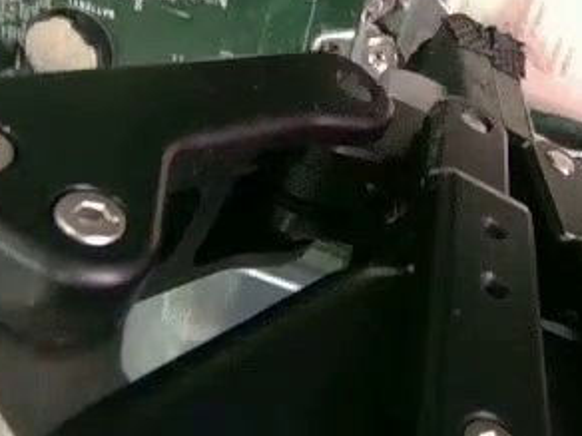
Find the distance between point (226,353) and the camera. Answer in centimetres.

7.3 centimetres

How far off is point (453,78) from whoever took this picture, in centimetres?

13.2 centimetres

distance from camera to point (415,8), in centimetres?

16.9 centimetres

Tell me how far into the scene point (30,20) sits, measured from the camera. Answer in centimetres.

20.9 centimetres

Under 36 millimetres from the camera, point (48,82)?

no

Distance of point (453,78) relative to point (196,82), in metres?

0.053 metres

